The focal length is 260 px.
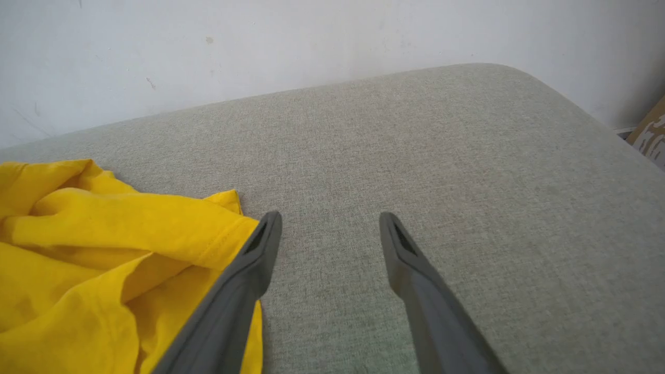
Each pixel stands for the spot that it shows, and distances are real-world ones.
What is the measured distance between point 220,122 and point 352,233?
0.208 metres

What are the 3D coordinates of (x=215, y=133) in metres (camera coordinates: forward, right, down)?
(0.264, -0.122, -0.055)

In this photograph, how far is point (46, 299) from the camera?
123 mm

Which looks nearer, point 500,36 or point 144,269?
point 144,269

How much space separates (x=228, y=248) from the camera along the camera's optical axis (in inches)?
5.72

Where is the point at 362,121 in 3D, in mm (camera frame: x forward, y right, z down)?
(256, 30, -65)

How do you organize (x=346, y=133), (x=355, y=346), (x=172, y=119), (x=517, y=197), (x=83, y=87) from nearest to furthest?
(x=355, y=346)
(x=517, y=197)
(x=346, y=133)
(x=172, y=119)
(x=83, y=87)

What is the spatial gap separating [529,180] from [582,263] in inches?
2.57

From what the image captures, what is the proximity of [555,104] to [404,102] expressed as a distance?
0.520ft

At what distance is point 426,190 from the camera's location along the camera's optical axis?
7.35 inches

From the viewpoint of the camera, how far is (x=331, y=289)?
14.4 cm

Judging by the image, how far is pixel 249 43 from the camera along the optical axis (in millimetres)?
392

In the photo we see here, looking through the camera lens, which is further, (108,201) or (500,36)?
(500,36)

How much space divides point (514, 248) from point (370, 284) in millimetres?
91

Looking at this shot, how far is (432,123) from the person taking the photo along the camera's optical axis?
0.243 meters

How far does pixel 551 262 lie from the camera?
148 millimetres

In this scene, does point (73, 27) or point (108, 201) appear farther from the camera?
point (73, 27)

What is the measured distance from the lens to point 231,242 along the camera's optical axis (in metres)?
0.146

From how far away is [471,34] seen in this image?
16.30 inches

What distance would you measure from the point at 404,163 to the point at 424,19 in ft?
1.029

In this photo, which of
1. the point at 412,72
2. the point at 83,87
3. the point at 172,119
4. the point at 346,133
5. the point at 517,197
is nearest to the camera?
the point at 517,197

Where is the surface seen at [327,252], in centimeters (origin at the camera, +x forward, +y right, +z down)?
(15.9, -0.4, 4.0)

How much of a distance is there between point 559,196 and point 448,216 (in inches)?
3.33
